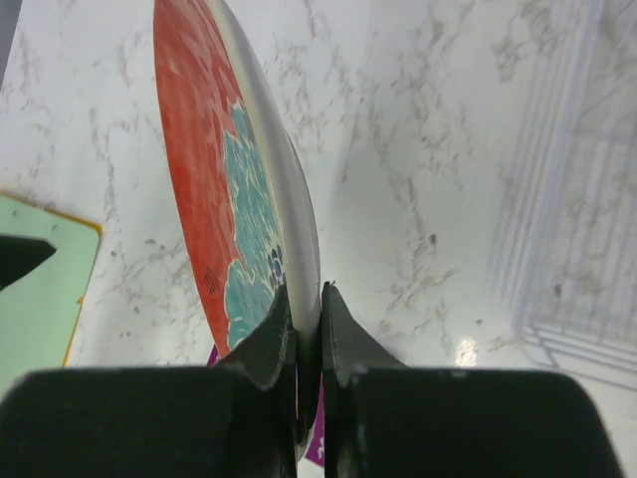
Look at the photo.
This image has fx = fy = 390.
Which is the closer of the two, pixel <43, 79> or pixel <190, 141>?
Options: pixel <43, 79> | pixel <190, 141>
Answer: pixel <190, 141>
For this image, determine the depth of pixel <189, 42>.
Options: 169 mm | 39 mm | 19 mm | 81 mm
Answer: 169 mm
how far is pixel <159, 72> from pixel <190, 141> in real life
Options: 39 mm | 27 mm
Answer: 39 mm
